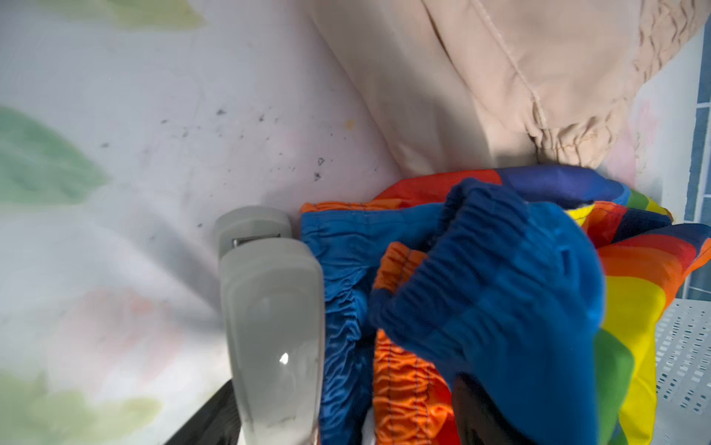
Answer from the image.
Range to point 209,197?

9.4 centimeters

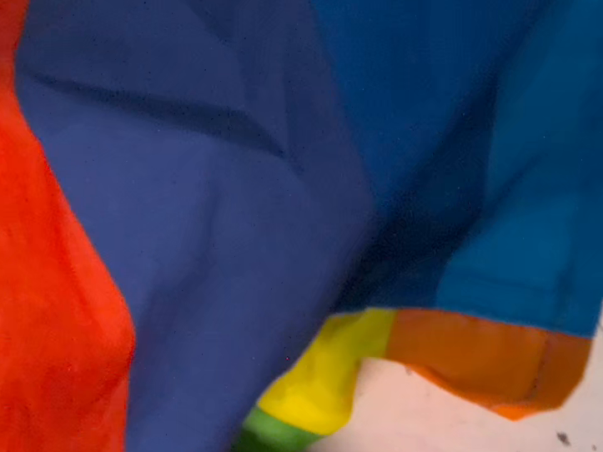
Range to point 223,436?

13.4 centimeters

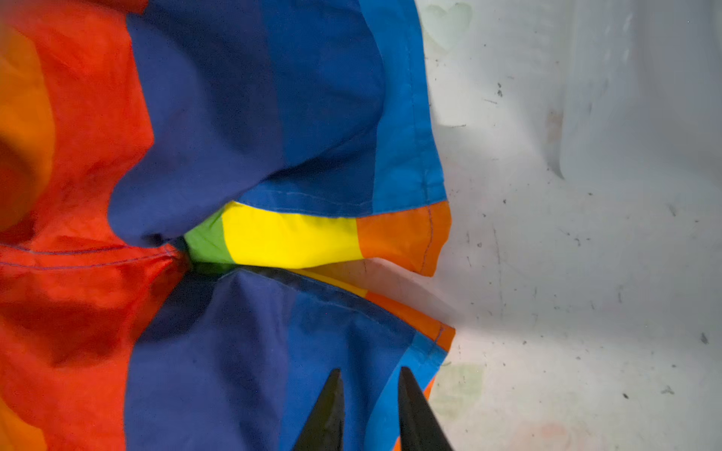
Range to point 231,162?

13.1 centimeters

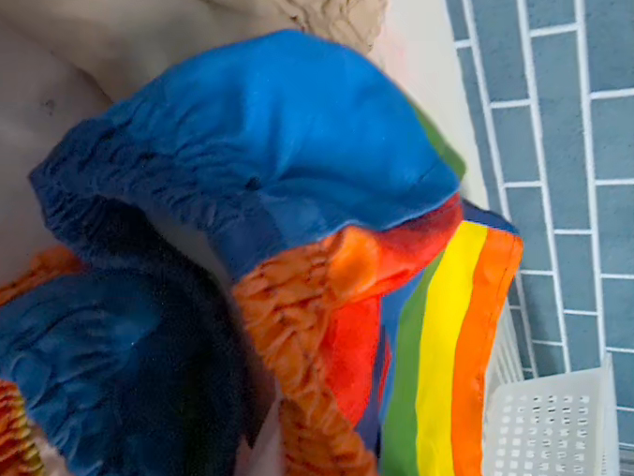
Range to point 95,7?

16.8 centimeters

